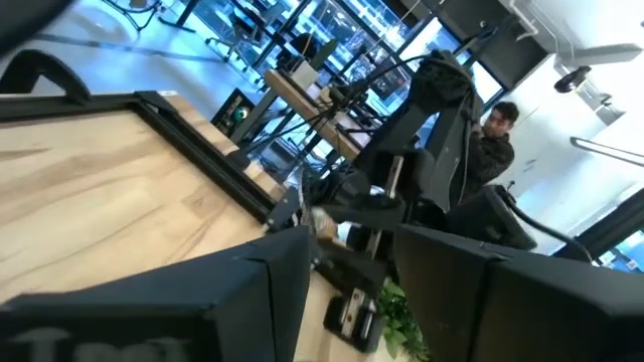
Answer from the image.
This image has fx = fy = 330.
the point at (567, 106) camera depth (metres): 4.20
sensor-to-point at (623, 111) distance (metres): 4.00
the point at (55, 33) behind the point at (386, 187) (depth) (metres): 1.99
est. distance the point at (627, 120) to the point at (567, 106) (metres): 0.63
the point at (379, 333) depth from viewpoint (metres): 0.29
lens-to-point at (628, 83) distance (metres): 3.68
estimated depth of the point at (627, 120) (metres): 3.89
spatial distance the point at (386, 187) to the point at (623, 111) (metres): 5.28
